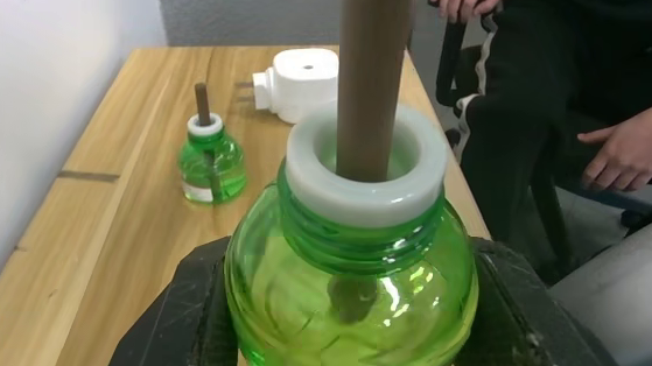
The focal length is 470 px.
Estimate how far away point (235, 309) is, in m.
0.074
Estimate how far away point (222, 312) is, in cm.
7.5
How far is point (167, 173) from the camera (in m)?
0.334
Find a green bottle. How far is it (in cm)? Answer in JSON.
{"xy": [352, 287], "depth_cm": 6.6}
